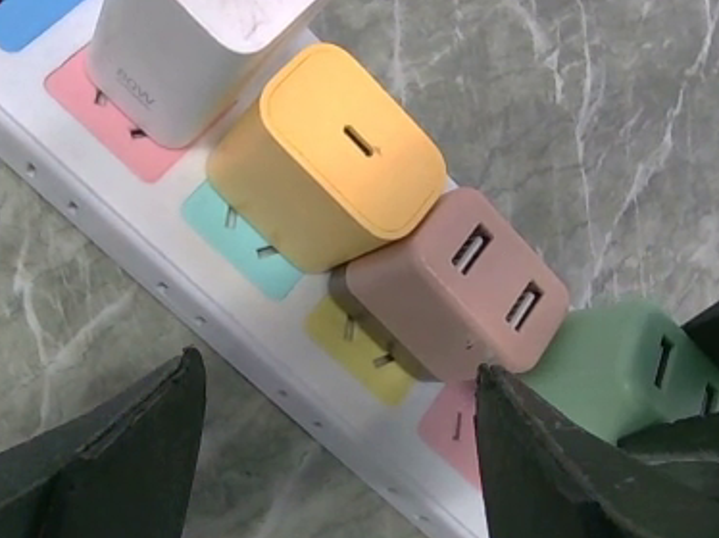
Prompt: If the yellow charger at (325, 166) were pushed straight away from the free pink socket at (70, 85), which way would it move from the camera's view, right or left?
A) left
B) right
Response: B

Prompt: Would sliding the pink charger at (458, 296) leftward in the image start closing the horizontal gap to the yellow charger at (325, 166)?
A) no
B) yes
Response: B

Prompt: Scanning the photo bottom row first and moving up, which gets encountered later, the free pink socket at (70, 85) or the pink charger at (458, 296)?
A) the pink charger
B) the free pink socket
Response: B

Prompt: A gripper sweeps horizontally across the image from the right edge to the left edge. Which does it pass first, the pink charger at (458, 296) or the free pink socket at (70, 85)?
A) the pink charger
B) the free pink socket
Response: A

